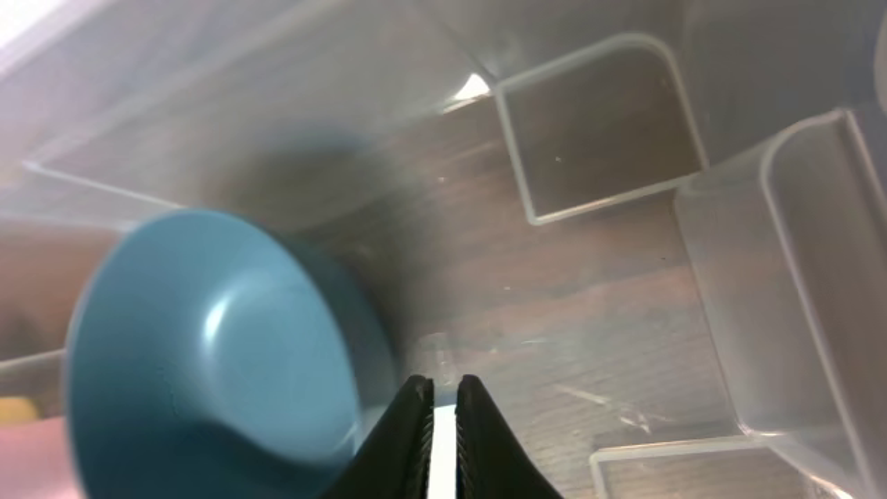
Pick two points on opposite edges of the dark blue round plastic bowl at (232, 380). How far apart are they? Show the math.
Physical size ≈ 14.8 cm
Opposite edges: (69, 354), (390, 354)
Size in pixels = 390 - 69 = 321 px
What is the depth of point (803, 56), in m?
0.17
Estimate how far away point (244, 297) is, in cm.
23.3
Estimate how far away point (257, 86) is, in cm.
17.6
